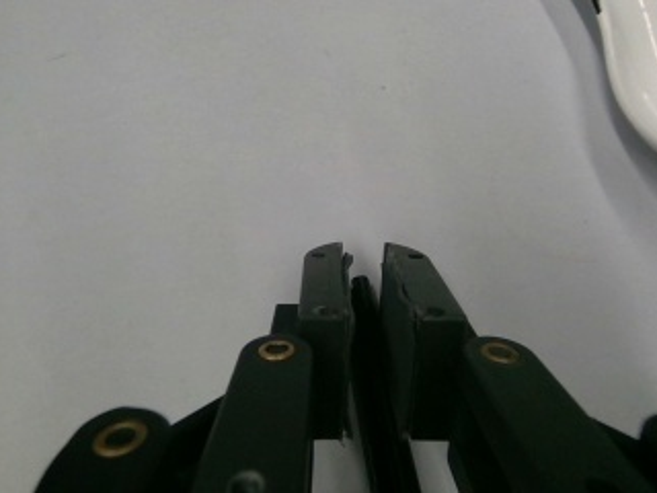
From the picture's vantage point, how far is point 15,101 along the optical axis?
0.137 metres

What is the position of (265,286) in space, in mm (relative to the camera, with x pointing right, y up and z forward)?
(-16, -10, 114)

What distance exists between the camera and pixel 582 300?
0.111m

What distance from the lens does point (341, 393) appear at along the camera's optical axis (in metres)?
0.069

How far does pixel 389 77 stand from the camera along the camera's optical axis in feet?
0.448

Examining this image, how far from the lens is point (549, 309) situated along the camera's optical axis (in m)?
0.110

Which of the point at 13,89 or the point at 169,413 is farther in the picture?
the point at 13,89

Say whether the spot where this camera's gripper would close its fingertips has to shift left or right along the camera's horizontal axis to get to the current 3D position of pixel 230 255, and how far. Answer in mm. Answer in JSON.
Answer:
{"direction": "left", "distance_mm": 32}

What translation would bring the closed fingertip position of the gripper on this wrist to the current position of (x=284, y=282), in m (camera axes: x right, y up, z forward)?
(-0.018, -0.003, 0.002)

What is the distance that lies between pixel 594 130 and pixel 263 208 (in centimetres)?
9.6

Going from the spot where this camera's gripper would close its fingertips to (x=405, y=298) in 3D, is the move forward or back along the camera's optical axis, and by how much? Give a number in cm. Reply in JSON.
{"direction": "back", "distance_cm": 3.7}

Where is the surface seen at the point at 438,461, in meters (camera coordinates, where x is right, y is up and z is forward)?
(0.022, -0.043, 0.089)

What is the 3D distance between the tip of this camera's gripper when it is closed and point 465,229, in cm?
3.2

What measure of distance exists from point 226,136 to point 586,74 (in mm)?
109

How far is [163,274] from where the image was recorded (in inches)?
4.56

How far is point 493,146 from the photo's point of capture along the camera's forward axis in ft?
0.417

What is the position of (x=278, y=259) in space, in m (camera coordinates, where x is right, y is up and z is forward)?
(-0.013, -0.003, 0.116)

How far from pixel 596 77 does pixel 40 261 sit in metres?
0.168

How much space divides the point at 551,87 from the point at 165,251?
0.397ft

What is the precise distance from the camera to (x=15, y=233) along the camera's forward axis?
121mm

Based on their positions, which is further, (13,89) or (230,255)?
(13,89)

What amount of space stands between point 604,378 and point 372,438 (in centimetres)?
5.8

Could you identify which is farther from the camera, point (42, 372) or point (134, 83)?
point (134, 83)

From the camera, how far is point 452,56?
139 millimetres

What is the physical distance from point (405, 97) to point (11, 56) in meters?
0.129
